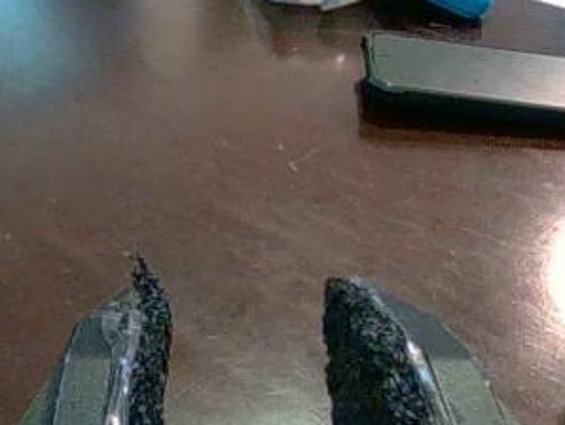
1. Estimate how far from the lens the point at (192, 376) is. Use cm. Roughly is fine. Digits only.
24
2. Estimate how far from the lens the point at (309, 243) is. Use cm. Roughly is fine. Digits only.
31
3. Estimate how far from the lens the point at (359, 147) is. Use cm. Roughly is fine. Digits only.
38
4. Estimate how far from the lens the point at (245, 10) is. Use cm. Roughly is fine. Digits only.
53
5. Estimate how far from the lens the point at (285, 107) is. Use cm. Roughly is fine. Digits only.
42
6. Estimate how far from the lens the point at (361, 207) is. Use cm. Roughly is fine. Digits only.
34
